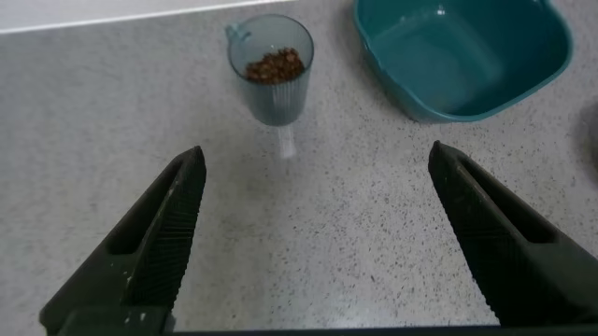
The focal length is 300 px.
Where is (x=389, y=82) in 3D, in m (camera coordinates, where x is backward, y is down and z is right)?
(-0.340, -0.095, 0.108)

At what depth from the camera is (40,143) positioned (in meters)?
0.381

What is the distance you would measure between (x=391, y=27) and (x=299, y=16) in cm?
13.2

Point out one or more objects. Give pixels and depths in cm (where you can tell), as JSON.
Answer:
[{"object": "basin", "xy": [402, 79]}, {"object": "cup", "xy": [272, 89], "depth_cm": 29.9}]

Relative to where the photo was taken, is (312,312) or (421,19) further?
(421,19)

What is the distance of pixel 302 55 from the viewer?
0.341m

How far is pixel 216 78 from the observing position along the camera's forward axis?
1.336 ft

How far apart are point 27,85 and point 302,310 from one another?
1.523 feet

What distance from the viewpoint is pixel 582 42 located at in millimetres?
419

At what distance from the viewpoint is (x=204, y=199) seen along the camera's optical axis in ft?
1.180

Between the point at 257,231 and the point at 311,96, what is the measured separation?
186 mm

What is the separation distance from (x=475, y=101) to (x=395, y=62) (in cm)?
11.2

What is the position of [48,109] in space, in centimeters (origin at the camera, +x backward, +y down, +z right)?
(-39.5, -7.6, -32.5)

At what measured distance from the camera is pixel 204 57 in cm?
41.8

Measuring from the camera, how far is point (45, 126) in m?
0.389

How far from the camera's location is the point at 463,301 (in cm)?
32.5
